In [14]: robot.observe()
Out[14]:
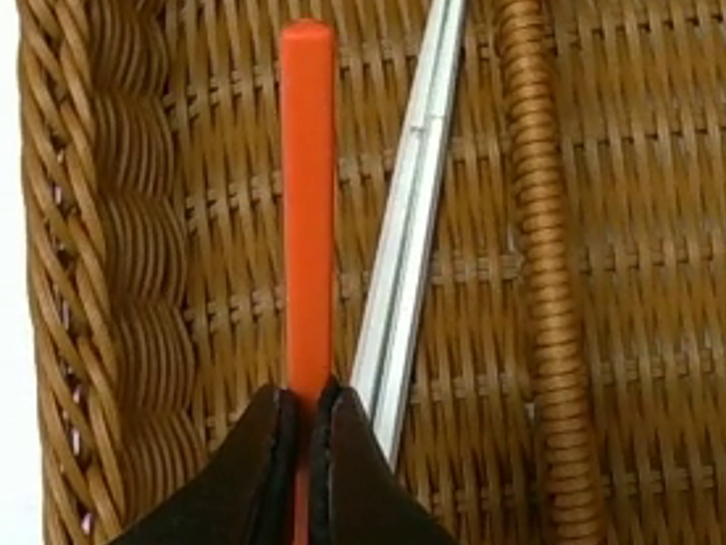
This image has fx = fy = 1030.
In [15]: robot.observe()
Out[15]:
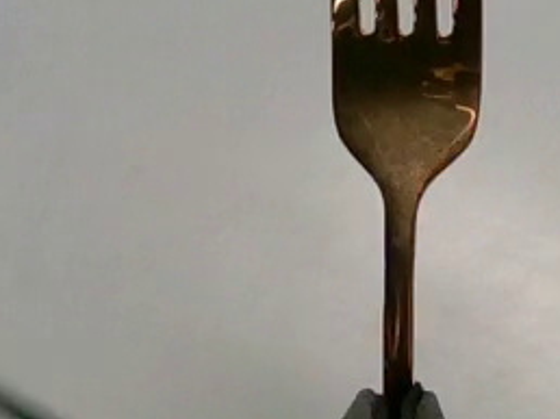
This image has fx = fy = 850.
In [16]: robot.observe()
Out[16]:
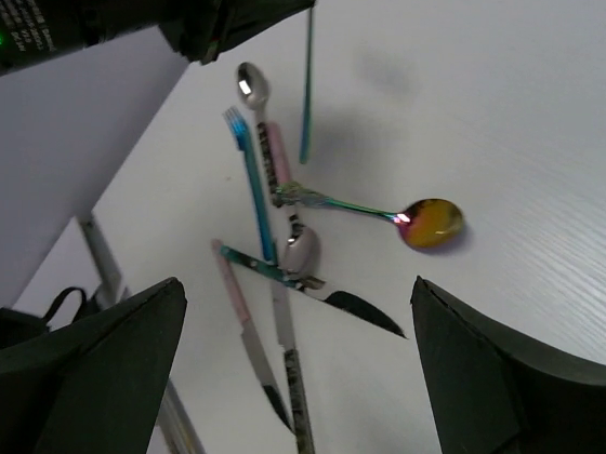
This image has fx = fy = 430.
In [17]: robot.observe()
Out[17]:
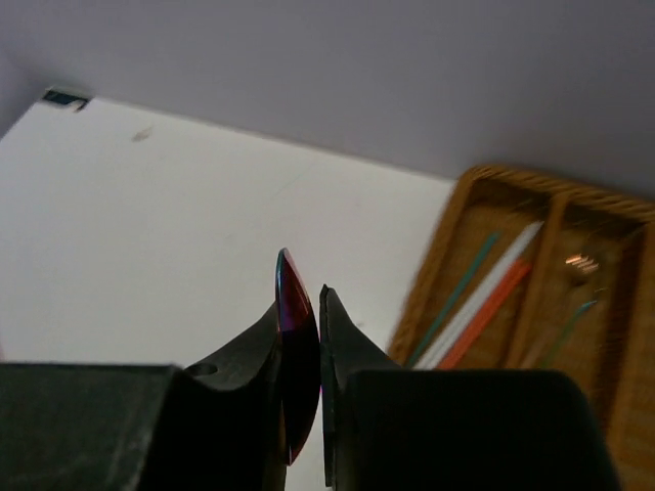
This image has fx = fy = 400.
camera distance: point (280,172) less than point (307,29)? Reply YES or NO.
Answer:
NO.
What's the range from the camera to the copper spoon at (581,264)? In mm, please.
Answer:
~415mm.
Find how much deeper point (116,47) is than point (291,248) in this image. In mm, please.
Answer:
~102mm.
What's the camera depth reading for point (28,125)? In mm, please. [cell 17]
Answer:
~705mm.
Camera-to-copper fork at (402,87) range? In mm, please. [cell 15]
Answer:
~135mm.
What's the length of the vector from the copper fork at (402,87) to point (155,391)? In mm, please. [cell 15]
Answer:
~248mm.
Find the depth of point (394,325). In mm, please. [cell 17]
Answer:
~430mm.
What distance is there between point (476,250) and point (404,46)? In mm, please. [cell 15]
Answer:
~214mm.
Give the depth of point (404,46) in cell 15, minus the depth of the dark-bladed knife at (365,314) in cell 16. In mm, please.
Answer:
-219mm.
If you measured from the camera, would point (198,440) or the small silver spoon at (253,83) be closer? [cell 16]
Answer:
Point (198,440).
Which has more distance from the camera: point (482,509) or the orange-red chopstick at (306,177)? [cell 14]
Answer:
Point (482,509).
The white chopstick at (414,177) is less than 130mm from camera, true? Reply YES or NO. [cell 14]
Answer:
NO.
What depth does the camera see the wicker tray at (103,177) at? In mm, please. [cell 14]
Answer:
~225mm.
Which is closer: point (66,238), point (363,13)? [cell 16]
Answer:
Point (363,13).
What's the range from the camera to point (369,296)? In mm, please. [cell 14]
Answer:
~255mm.
